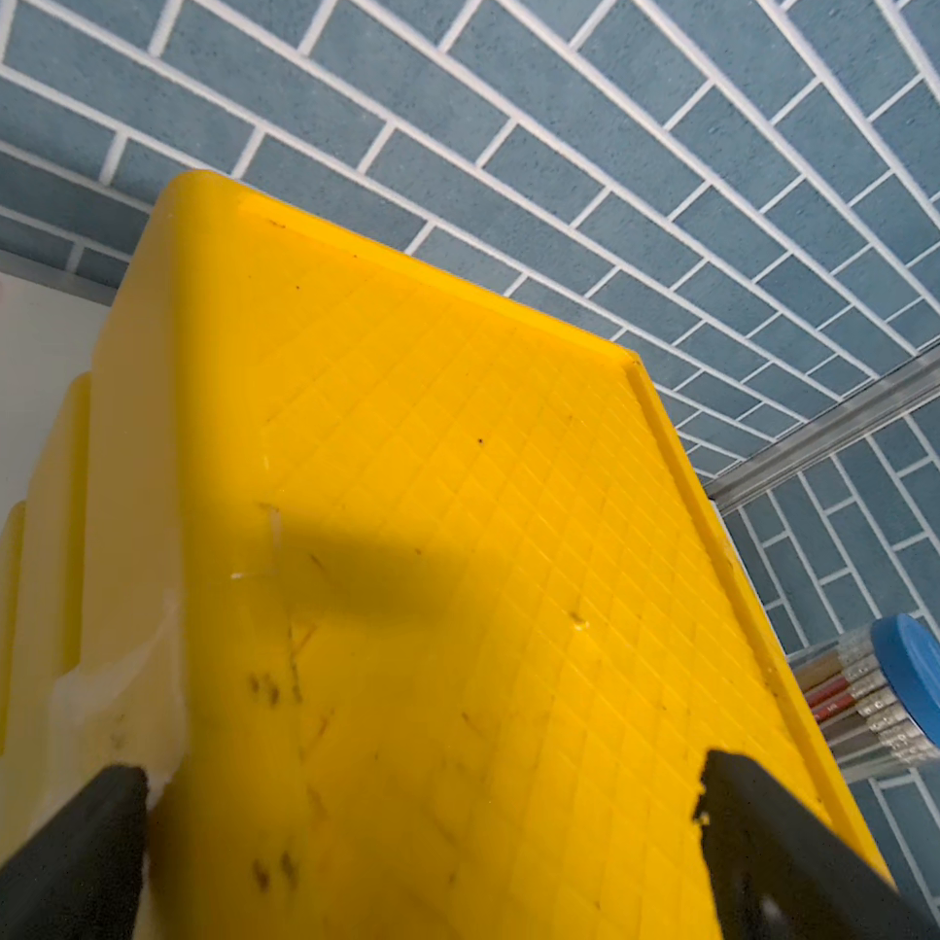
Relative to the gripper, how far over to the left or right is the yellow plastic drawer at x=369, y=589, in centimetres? 1.0 to the left
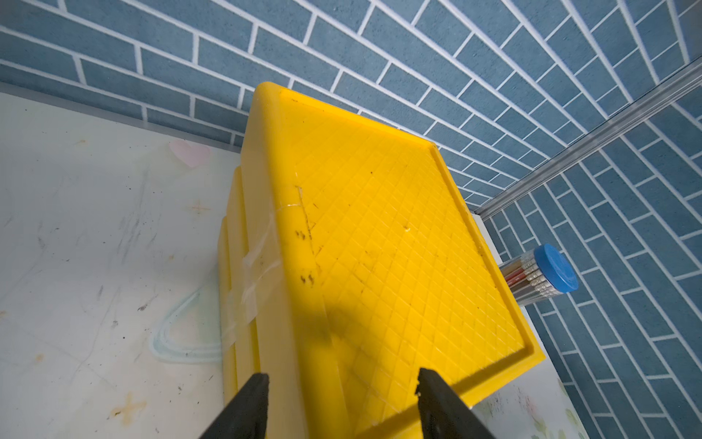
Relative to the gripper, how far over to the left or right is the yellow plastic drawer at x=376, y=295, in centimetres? 1.8 to the right
